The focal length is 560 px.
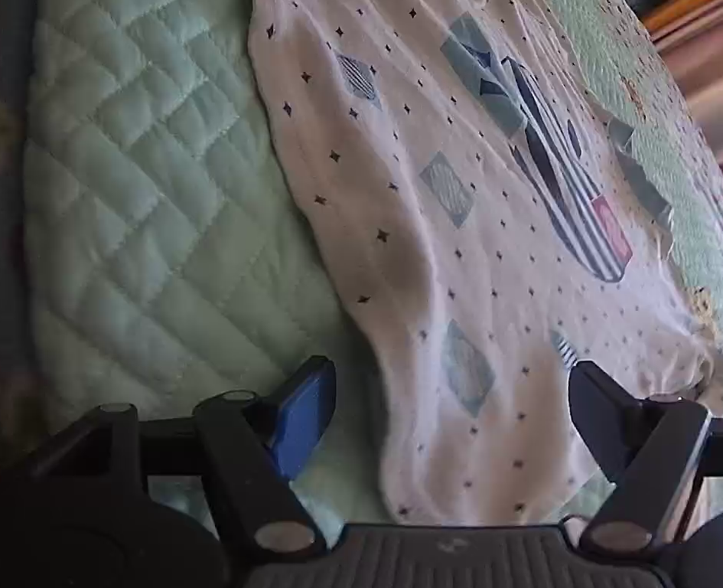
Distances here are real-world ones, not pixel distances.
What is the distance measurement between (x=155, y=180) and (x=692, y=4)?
97.85 inches

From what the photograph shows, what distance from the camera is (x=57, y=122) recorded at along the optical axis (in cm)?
13.0

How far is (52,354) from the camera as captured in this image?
0.377 ft

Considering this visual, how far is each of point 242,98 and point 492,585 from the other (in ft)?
0.543

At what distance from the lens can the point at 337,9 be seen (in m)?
0.232

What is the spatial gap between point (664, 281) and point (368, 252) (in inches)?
14.27

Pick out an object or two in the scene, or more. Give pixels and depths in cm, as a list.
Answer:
- white dotted garment (422, 163): 23.1 cm
- green quilt (147, 163): 14.3 cm

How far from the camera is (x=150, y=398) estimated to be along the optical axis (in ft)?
0.404

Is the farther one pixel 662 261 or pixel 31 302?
pixel 662 261

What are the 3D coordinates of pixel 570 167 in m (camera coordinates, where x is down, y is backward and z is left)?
(-0.086, -0.364, -0.142)

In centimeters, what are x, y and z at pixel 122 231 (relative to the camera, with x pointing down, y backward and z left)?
(-1.4, -13.2, 6.0)

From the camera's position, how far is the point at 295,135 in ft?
0.614

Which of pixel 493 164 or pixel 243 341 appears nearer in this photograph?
pixel 243 341

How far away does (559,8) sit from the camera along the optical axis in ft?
2.033

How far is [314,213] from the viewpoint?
181 millimetres

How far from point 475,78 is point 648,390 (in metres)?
0.209

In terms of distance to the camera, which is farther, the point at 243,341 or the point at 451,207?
the point at 451,207

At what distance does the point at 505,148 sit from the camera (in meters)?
0.294
